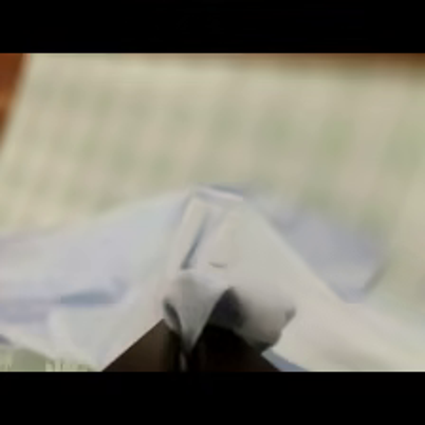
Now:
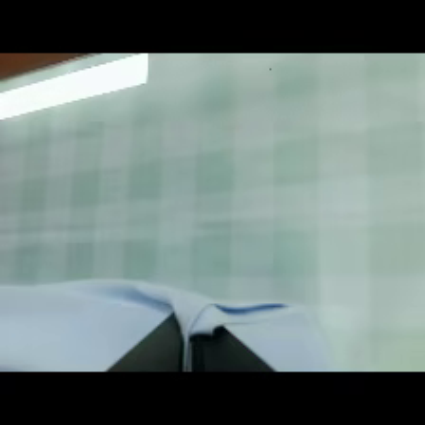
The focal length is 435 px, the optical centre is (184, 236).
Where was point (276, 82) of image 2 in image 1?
out of view
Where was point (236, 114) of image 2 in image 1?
out of view
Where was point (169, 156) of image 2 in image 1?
[407, 226]
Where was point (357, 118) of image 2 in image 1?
out of view
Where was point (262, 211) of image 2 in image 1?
out of view
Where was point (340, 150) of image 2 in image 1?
out of view
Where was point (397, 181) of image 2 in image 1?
out of view
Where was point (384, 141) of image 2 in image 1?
out of view
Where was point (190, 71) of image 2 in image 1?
out of view
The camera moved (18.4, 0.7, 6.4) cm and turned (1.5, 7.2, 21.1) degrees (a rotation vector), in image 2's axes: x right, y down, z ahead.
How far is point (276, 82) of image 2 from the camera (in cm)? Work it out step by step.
Same point in image 1: out of view, so can't triangulate
Estimated depth ≈ 41.1 cm
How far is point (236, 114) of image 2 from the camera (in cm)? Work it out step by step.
Same point in image 1: out of view, so can't triangulate
Estimated depth ≈ 42.5 cm
